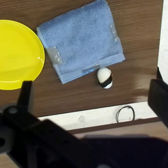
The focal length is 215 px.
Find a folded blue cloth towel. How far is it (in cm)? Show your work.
Location: (82, 36)
Edge pixels: (49, 56), (115, 28)
Size in pixels = sqrt((115 - 49)**2 + (56 - 28)**2) = 72 px
Physical size ~ 16.8 cm
Distance from the camera = focal length * physical size / size in pixels = 215 * 16.8 / 72 = 50.2 cm
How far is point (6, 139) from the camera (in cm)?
11.2
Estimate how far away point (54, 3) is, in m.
0.48
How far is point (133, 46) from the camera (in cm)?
54.0
